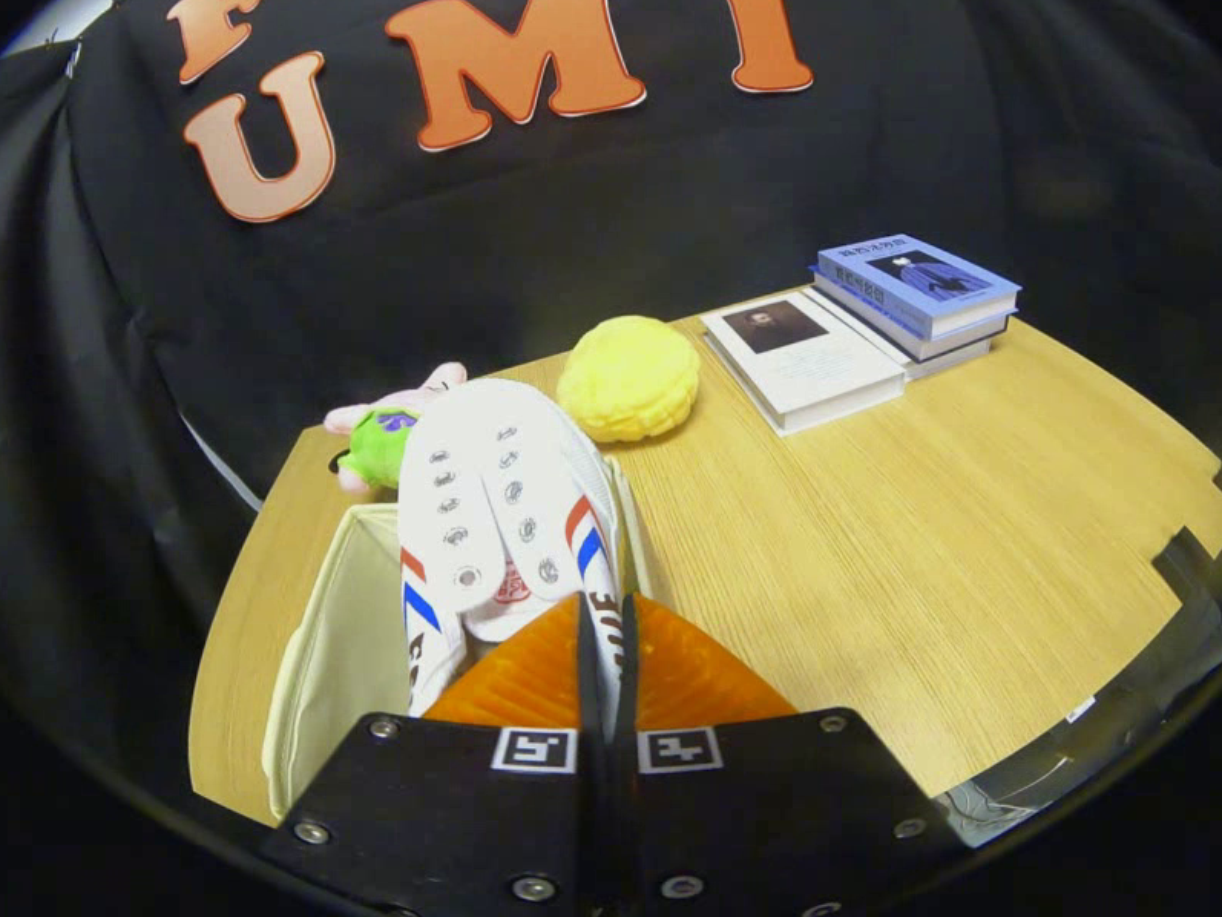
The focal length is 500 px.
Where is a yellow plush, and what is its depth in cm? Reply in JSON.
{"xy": [627, 387], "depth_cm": 49.9}
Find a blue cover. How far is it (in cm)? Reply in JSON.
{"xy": [926, 287], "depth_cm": 50.5}
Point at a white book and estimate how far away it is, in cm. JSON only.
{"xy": [811, 368], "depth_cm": 53.6}
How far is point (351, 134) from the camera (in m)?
0.612
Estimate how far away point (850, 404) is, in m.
0.494
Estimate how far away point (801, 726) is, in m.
0.063
